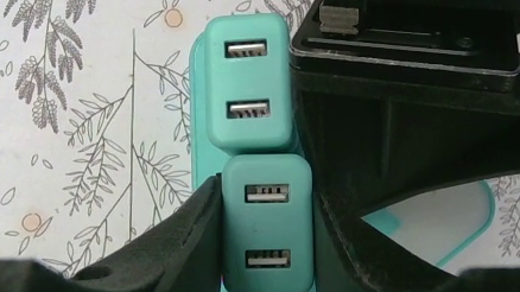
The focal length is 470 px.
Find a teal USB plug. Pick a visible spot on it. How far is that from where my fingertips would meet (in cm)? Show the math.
Where the fingertips would meet: pixel (268, 190), depth ≈ 14.9 cm
Teal USB plug: pixel (249, 108), depth ≈ 12.8 cm
Ahead = object depth - fingertip depth = 12.8 - 14.9 = -2.1 cm
Right of the fingertips ≈ -0.5 cm
Down from the fingertips ≈ -2.5 cm
Total distance = √(ahead² + right² + down²) = √((-2.1)² + (-0.5)² + (-2.5)²) = 3.3 cm
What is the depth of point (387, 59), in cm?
10.3
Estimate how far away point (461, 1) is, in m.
0.102
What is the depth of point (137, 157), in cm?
20.4
